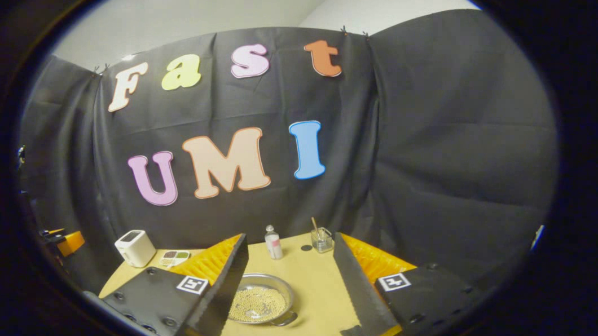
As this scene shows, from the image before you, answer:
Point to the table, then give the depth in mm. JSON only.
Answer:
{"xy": [317, 293], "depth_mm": 492}

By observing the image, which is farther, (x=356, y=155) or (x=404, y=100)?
(x=356, y=155)

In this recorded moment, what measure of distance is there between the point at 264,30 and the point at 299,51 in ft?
0.895

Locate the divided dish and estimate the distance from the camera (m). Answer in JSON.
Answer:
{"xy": [174, 258], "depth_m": 0.630}

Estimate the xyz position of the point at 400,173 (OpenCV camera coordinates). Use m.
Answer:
(0.590, 0.043, 0.930)

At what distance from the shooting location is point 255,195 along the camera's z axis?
0.841m

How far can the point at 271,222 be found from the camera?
88.5 centimetres

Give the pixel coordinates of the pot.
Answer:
(260, 305)

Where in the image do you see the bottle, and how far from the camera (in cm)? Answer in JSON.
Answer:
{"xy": [272, 242], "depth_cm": 71.6}

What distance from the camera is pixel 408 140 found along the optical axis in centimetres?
85.8

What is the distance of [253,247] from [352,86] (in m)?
1.229

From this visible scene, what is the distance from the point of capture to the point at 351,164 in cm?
107.0

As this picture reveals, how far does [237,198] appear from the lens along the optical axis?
2.638ft

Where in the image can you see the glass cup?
(321, 240)

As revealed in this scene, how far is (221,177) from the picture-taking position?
2.484 feet

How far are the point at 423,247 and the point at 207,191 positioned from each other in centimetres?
116.4

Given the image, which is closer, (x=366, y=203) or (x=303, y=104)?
(x=303, y=104)

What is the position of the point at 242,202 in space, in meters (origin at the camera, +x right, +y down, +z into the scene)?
(-0.266, 0.185, 0.815)

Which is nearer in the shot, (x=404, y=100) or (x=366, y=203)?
(x=404, y=100)

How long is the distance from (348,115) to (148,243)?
143.5cm

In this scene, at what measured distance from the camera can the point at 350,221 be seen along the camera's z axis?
114.0 cm

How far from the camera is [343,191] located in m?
1.074

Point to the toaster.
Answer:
(135, 248)
